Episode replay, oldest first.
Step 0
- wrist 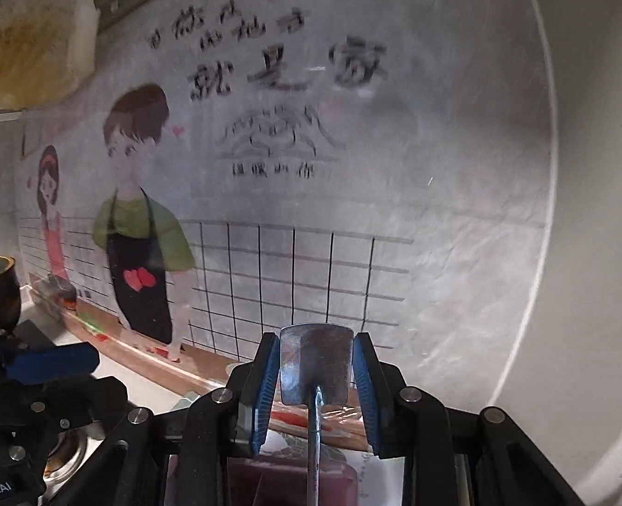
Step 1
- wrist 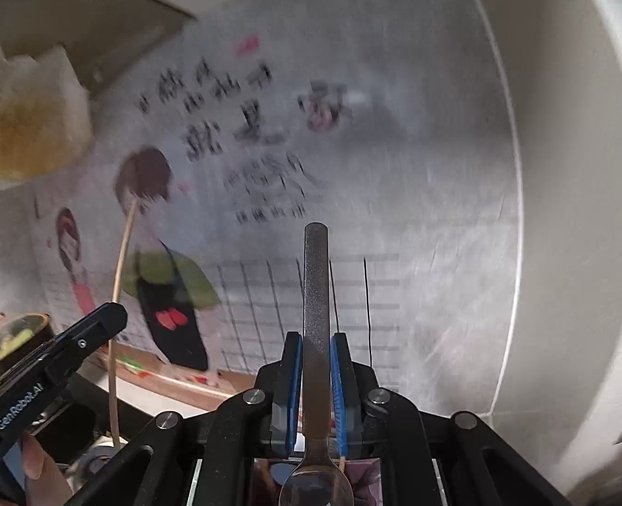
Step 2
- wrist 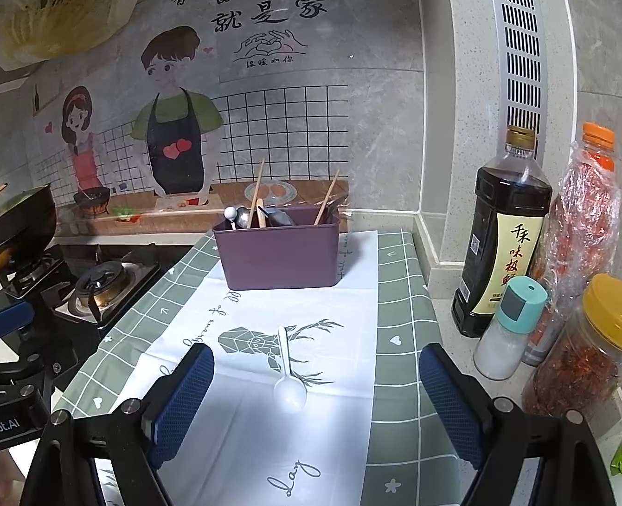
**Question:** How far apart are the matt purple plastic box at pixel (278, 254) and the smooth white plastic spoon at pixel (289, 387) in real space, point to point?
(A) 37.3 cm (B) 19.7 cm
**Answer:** (B)

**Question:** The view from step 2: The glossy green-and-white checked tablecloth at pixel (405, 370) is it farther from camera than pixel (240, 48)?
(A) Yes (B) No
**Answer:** (B)

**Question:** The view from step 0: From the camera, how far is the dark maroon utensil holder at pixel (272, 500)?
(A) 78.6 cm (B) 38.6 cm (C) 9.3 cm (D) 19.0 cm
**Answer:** (D)

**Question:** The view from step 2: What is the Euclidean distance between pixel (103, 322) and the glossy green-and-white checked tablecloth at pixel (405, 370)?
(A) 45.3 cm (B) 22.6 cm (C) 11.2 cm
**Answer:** (A)

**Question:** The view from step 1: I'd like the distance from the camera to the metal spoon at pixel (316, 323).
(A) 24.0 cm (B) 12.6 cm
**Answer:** (B)

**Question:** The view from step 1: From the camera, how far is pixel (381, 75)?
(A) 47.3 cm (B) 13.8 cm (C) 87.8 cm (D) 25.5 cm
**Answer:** (D)

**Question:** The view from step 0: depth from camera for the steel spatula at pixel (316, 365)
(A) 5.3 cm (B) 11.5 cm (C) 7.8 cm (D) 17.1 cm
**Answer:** (B)

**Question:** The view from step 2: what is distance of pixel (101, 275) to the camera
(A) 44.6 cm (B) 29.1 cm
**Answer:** (A)

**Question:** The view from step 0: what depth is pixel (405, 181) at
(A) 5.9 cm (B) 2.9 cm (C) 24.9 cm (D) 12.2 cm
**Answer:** (C)

